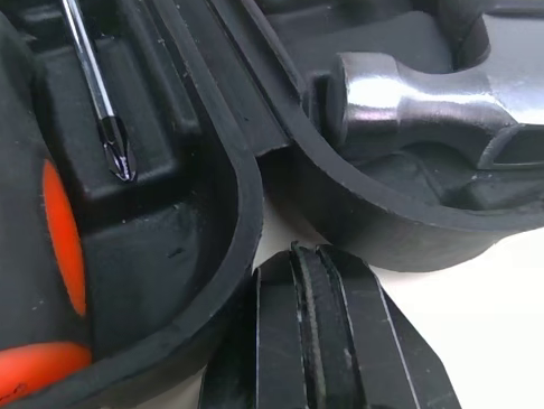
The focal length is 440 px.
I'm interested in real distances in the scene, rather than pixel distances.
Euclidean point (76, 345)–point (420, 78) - 8.4 centimeters
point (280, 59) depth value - 9.7 centimeters
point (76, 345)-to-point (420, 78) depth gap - 2.1 centimeters
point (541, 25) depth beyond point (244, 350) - 3.9 centimeters
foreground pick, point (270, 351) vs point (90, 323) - point (270, 351)
